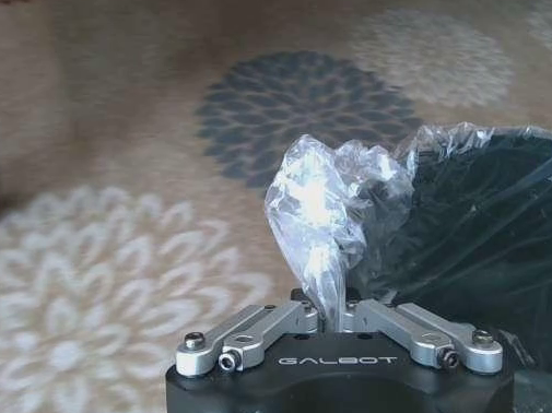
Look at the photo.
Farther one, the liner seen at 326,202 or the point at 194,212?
point at 194,212

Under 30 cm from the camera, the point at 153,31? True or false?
False.

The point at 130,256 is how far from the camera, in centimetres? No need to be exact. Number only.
54

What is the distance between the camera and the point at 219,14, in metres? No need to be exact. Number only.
0.87

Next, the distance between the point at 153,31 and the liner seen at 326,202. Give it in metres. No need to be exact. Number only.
0.76

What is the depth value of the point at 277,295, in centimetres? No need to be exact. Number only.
52

